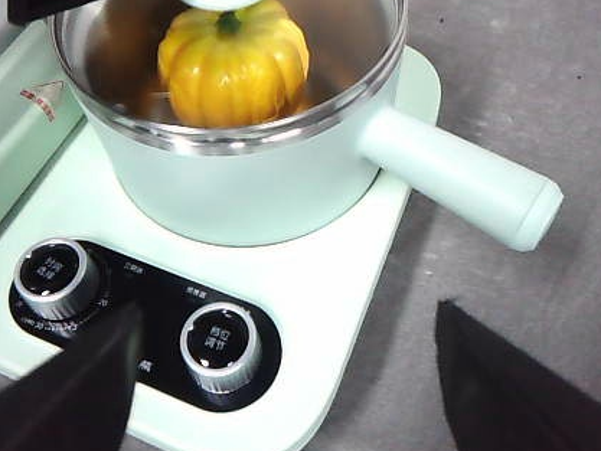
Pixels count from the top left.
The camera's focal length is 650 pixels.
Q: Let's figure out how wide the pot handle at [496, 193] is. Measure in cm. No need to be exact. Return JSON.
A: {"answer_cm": 3}
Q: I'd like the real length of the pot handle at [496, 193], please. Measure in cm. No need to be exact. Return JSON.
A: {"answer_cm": 8}
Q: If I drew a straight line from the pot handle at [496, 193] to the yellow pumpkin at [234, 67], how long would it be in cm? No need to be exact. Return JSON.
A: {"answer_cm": 14}
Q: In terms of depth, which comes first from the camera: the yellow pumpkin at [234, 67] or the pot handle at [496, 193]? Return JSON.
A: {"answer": "pot handle"}
